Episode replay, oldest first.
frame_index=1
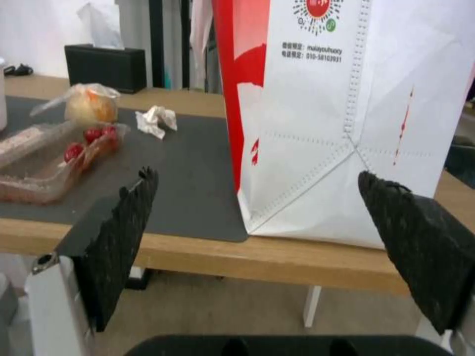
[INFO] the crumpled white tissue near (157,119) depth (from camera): 498mm.
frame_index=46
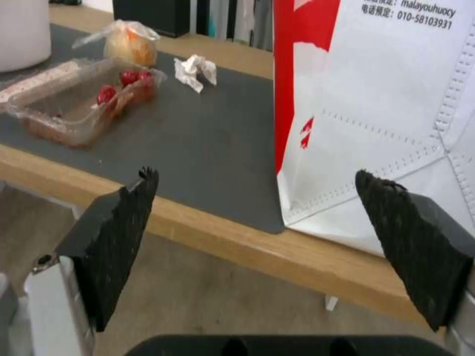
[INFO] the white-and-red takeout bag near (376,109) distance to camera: 191mm.
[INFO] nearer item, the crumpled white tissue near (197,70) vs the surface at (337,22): The surface at (337,22).
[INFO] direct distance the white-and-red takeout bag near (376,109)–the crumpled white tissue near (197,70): 356mm.
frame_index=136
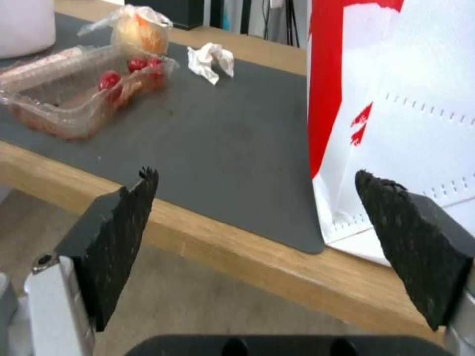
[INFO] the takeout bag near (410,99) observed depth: 149mm.
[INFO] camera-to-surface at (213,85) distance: 408mm.
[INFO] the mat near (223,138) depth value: 302mm.
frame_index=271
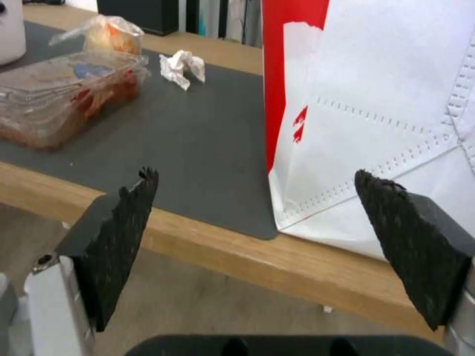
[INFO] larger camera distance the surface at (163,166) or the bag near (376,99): The surface at (163,166).
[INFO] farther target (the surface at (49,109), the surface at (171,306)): The surface at (171,306).
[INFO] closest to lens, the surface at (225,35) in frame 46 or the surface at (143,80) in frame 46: The surface at (143,80) in frame 46.
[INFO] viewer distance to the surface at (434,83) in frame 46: 173mm.
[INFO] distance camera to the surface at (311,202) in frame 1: 277mm.
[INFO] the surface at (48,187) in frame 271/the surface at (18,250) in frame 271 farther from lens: The surface at (18,250) in frame 271.
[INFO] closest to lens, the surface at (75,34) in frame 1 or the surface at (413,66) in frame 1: The surface at (413,66) in frame 1.
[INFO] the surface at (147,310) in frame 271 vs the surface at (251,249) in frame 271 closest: The surface at (251,249) in frame 271.
